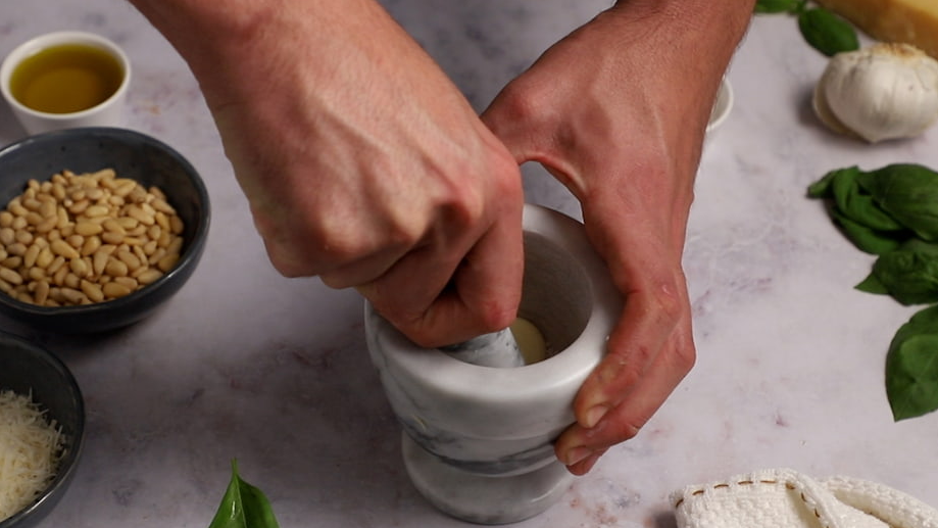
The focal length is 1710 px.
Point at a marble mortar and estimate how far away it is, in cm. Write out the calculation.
Position in the image: (502, 406)
Endpoints: (434, 505), (586, 235)
Apparent size = sqrt((586 - 434)^2 + (505 - 235)^2) = 310 px
Actual size: about 11.5 cm
Depth = focal length * actual size / apparent size = 1710 * 11.5 / 310 = 63.4 cm
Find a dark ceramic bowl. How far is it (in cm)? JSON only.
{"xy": [78, 158], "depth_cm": 76.4}
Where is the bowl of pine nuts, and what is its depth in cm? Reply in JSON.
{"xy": [80, 228], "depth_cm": 73.8}
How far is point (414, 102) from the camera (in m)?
0.566
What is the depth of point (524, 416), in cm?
61.2
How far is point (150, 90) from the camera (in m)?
0.828
